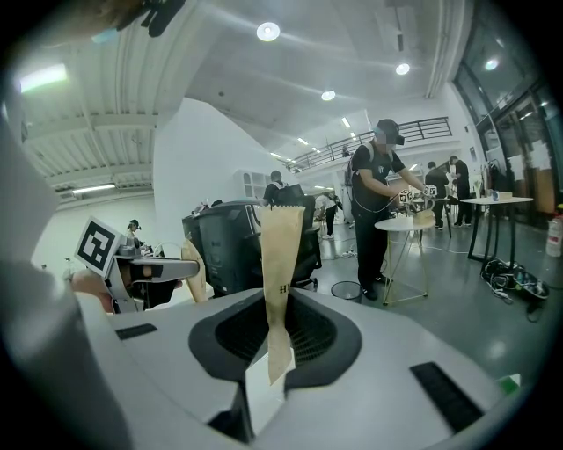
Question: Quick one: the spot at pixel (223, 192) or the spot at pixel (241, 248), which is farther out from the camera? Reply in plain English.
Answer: The spot at pixel (223, 192), it's more distant.

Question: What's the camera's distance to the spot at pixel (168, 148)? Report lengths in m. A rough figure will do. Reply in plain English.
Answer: I'd estimate 1.1 m.

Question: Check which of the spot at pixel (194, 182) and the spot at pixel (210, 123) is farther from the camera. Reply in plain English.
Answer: My answer is the spot at pixel (210, 123).

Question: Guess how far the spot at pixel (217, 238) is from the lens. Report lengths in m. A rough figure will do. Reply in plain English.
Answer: Close to 1.2 m.

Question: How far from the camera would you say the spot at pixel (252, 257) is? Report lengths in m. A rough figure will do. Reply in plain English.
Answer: Its depth is about 1.2 m.

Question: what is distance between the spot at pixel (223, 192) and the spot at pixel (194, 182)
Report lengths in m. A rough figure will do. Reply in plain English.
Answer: Best guess: 0.6 m.

